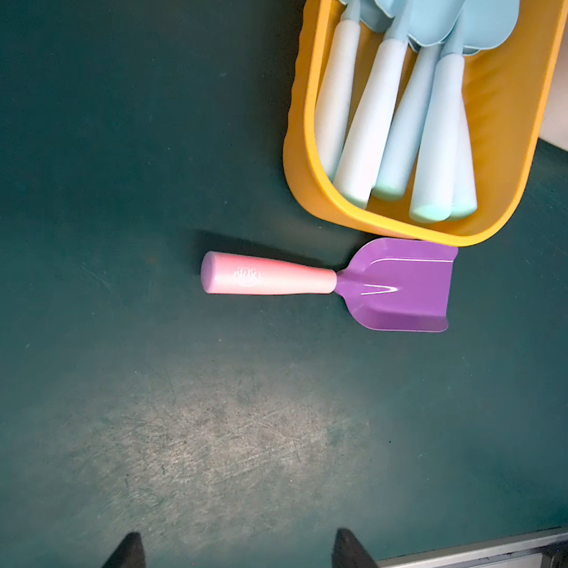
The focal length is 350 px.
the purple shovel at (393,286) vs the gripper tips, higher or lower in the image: higher
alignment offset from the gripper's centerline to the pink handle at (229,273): 0.7 cm left, 1.4 cm up
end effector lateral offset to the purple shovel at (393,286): 12.4 cm right
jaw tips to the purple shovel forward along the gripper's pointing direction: 20.5 cm
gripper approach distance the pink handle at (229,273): 15.6 cm
